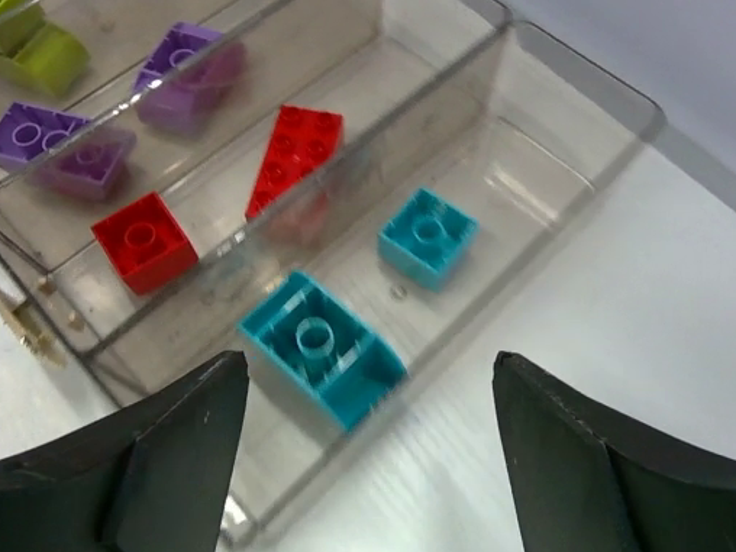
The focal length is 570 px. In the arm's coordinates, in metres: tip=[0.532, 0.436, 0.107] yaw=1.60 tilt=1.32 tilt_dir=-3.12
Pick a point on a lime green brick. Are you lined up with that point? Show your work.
Lime green brick: at (48, 63)
Spot straight below the gripper: (365, 418)
Gap right in the image: about -0.162 m
Gap up in the image: about 0.181 m
Image right, in the arm's axes = (cos(yaw), sin(yaw)) = (cos(1.60), sin(1.60)) = (-0.029, 1.000)
Image up, in the arm's axes = (-sin(yaw), cos(yaw)) = (-1.000, -0.029)
Move = gap right * image right + gap up * image up = -0.162 * (-0.029, 1.000) + 0.181 * (-1.000, -0.029) = (-0.176, -0.167) m
Goal = tip + move = (0.532, 0.436) + (-0.176, -0.167) = (0.356, 0.269) m
Length of the move = sqrt((-0.176)^2 + (-0.167)^2) = 0.243 m
Lined up (within 0.02 m)? 0.243 >= 0.02, so no
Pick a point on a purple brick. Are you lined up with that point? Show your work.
Purple brick: at (177, 106)
Spot straight below the gripper: (365, 418)
Gap right in the image: about -0.086 m
Gap up in the image: about 0.141 m
Image right, in the arm's axes = (cos(yaw), sin(yaw)) = (cos(1.60), sin(1.60)) = (-0.029, 1.000)
Image up, in the arm's axes = (-sin(yaw), cos(yaw)) = (-1.000, -0.029)
Move = gap right * image right + gap up * image up = -0.086 * (-0.029, 1.000) + 0.141 * (-1.000, -0.029) = (-0.139, -0.090) m
Goal = tip + move = (0.532, 0.436) + (-0.139, -0.090) = (0.393, 0.346) m
Length of the move = sqrt((-0.139)^2 + (-0.090)^2) = 0.166 m
Lined up (within 0.02 m)? 0.166 >= 0.02, so no
